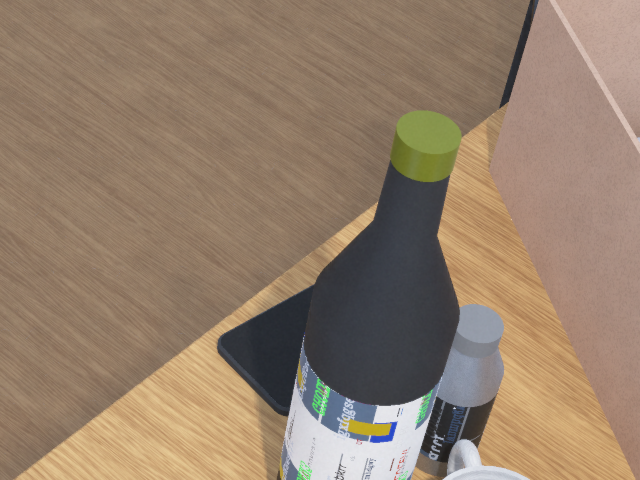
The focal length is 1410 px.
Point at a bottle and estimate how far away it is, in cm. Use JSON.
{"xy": [379, 325], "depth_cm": 68.3}
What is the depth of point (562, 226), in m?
0.967
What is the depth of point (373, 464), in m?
0.750
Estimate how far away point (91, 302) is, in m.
2.191
